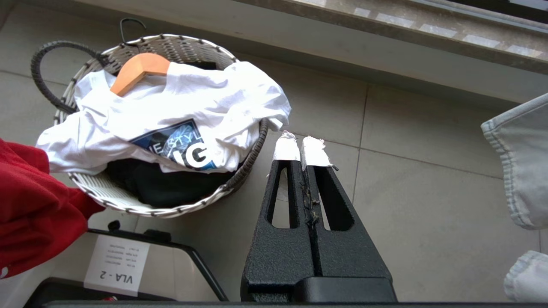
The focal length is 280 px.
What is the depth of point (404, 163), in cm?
86.6
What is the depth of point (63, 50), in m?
0.882
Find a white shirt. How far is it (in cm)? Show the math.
Location: (180, 124)
Edge pixels: (66, 119), (288, 116)
Apparent size = √((288 - 66)² + (119 - 116)²) = 222 px
True size ≈ 39.9 cm
Distance = focal length × true size / apparent size = 280 × 39.9 / 222 = 50.3 cm
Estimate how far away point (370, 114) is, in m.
0.893
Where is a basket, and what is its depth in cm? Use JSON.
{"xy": [181, 48], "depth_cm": 55.6}
